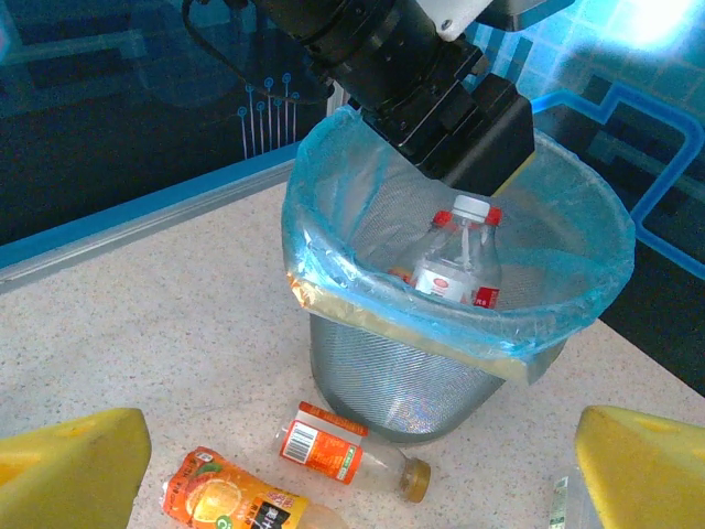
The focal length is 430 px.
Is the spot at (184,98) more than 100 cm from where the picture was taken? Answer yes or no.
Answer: no
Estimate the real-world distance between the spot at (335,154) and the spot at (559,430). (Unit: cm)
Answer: 41.8 cm
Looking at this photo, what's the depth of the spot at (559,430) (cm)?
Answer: 51.6 cm
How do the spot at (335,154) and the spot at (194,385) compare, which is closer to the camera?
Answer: the spot at (335,154)
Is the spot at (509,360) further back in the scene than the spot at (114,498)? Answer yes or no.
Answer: yes
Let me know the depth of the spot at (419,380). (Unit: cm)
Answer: 34.5 cm
